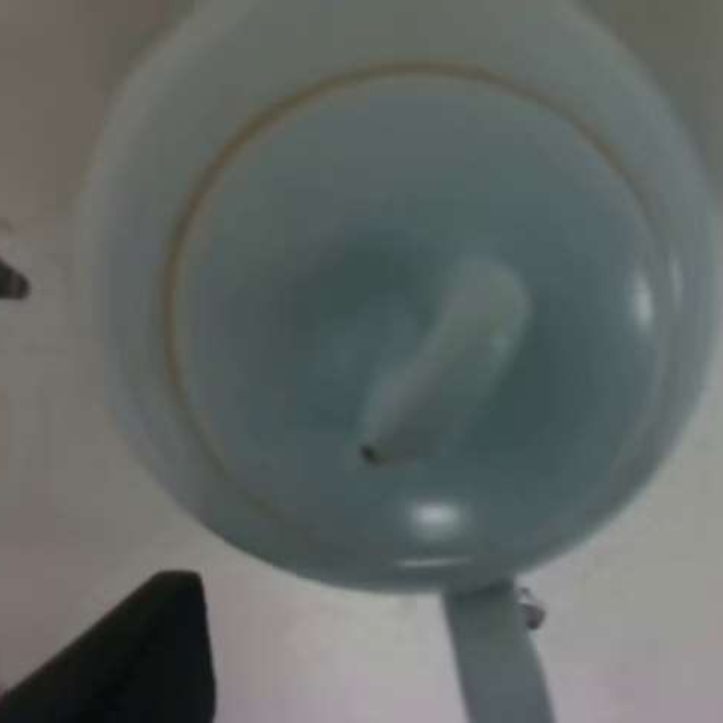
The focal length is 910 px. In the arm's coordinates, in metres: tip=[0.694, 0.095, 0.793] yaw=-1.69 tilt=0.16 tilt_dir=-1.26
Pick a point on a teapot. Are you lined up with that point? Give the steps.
Teapot: pixel (404, 302)
Going straight down, the gripper lands at: (499, 590)
Error right in the picture ≈ -0.013 m
Error up in the picture ≈ 0.049 m
Picture right, in the arm's axes = (cos(yaw), sin(yaw)) = (cos(-1.69), sin(-1.69)) = (-0.119, -0.993)
Picture up, in the arm's axes = (-sin(yaw), cos(yaw)) = (0.993, -0.119)
Move = error right × picture right + error up × picture up = -0.013 × (-0.119, -0.993) + 0.049 × (0.993, -0.119) = (0.050, 0.007) m
Goal = tip + move = (0.694, 0.095) + (0.050, 0.007) = (0.744, 0.102) m
Length of the move = √(0.050² + 0.007²) = 0.050 m
Lined up (within 0.02 m)? 0.050 ≥ 0.02, so no
